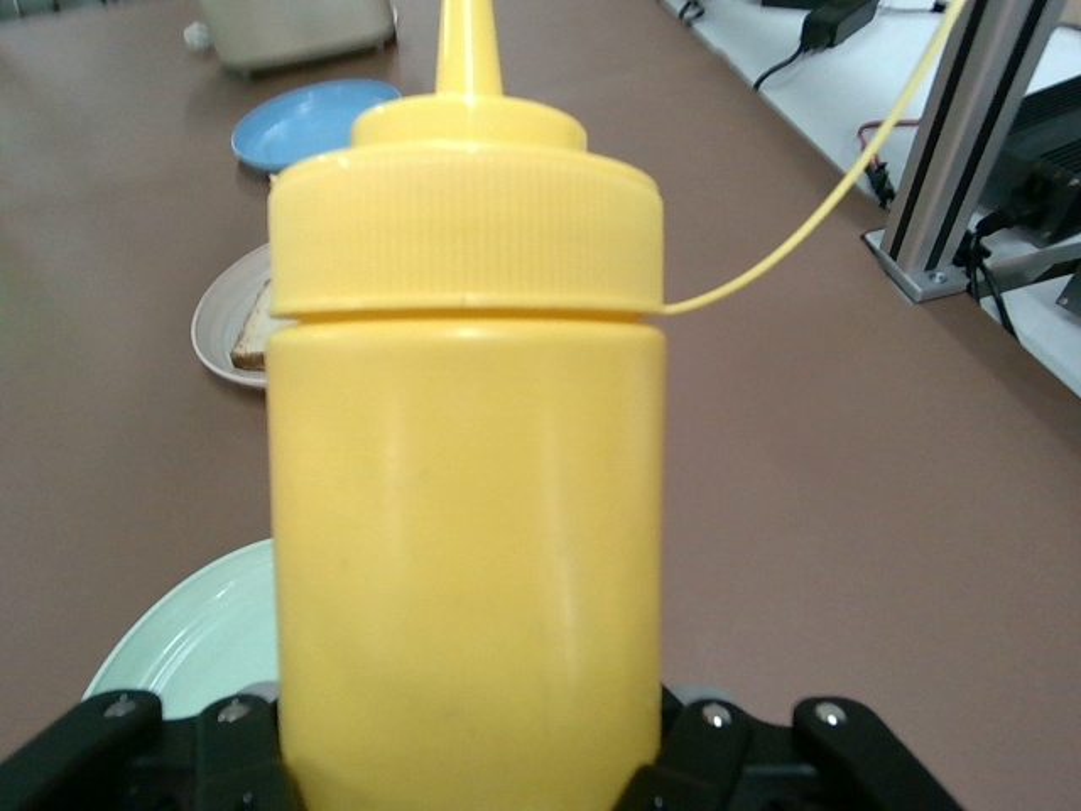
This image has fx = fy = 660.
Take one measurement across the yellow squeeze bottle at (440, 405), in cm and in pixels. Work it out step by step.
True span ≈ 5.4 cm
Edges: (269, 405), (661, 405)
Span in pixels = 661 - 269 = 392 px
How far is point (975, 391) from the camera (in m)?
0.422
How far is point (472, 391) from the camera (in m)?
0.077
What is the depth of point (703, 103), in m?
0.721
